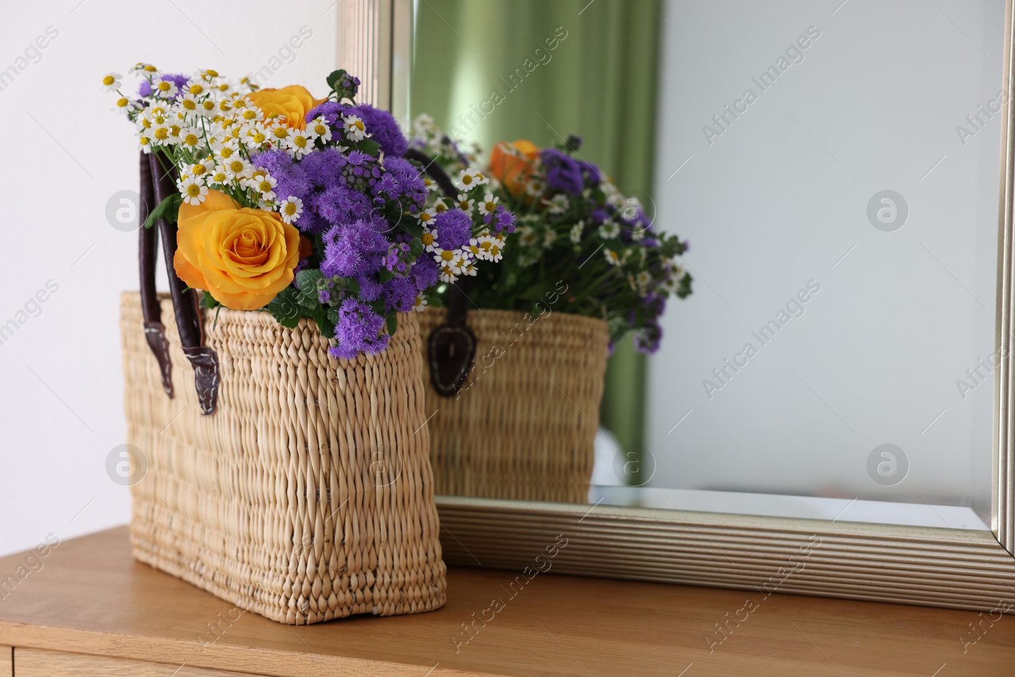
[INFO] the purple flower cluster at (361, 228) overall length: 153 mm
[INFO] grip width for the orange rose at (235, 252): 74 mm
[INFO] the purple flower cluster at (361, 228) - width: 95 mm
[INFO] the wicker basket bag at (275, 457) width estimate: 281 mm
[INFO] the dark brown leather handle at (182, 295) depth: 710 mm
